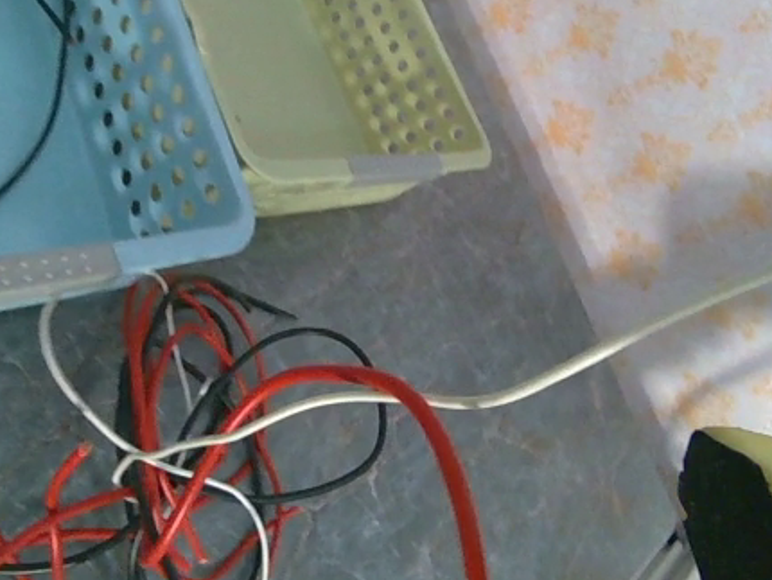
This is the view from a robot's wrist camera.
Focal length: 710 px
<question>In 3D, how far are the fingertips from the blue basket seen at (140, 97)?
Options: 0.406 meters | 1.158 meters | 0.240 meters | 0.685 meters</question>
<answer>0.240 meters</answer>
